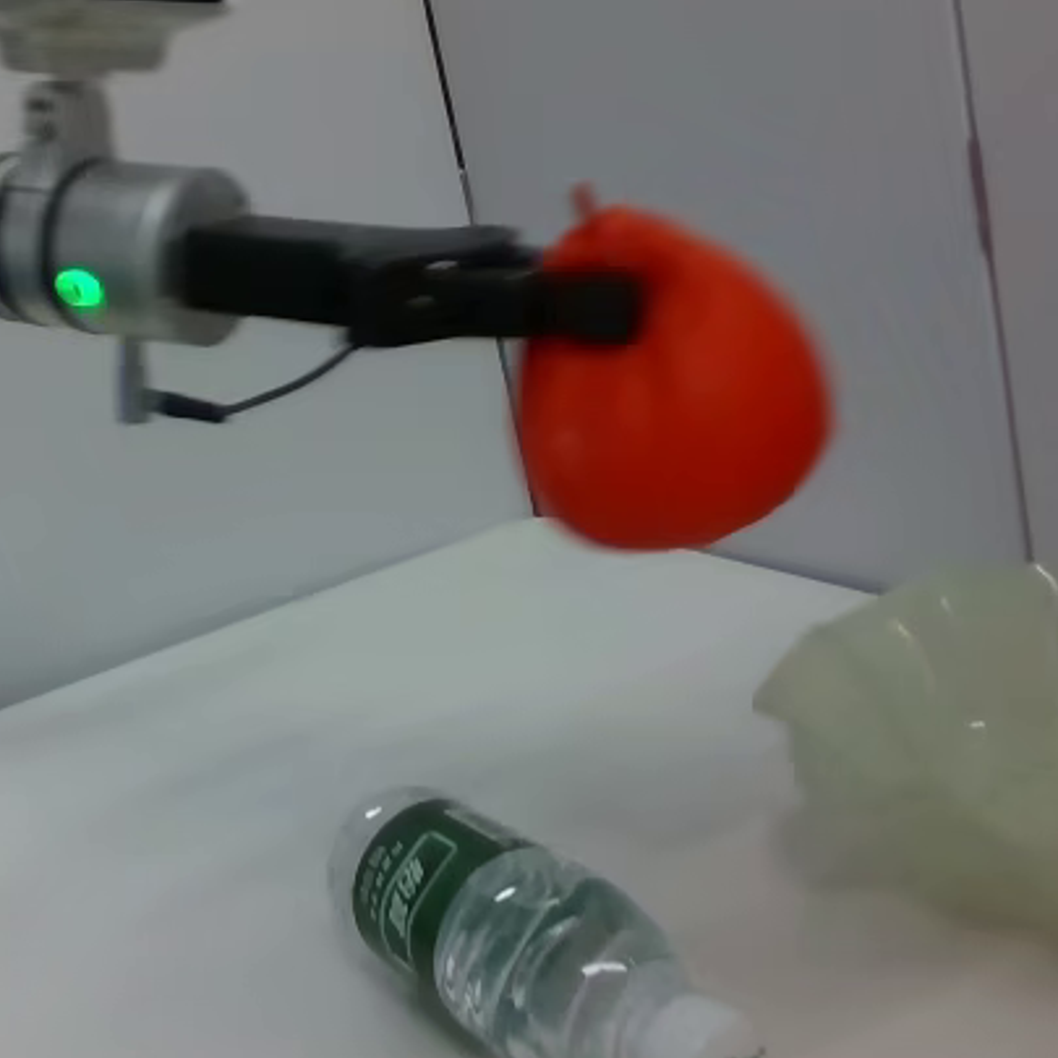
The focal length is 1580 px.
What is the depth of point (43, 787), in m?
0.808
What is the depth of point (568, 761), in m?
0.684
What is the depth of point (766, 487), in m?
0.455
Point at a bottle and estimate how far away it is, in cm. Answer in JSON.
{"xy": [534, 952], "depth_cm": 45.5}
